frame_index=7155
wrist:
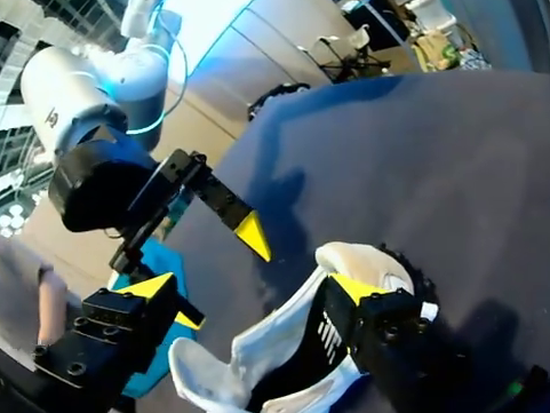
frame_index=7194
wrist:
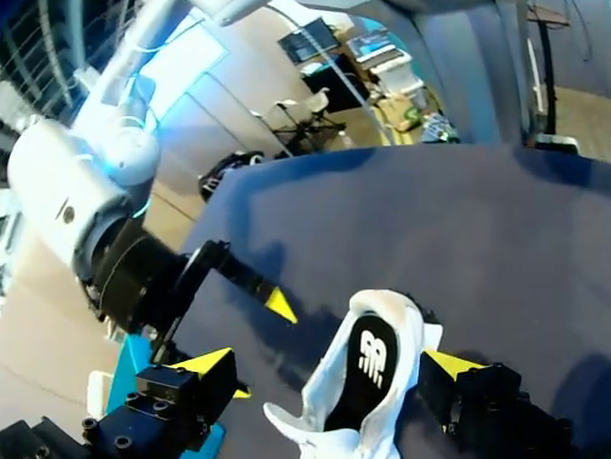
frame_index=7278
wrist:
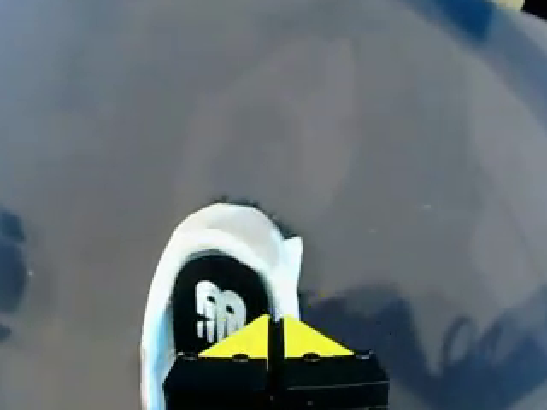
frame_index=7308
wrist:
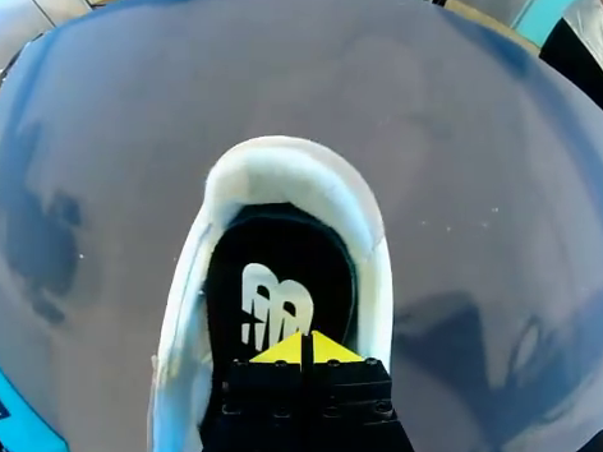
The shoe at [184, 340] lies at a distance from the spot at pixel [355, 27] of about 29.7 cm.
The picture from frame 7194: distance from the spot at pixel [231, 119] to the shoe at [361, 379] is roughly 225.1 cm
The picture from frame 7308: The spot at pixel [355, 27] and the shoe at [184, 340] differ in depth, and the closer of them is the shoe at [184, 340].
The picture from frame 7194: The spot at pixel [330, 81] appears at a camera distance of 223.7 cm.
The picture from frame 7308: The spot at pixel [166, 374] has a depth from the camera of 8.4 cm.
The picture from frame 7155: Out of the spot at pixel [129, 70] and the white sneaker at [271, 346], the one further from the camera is the spot at pixel [129, 70].
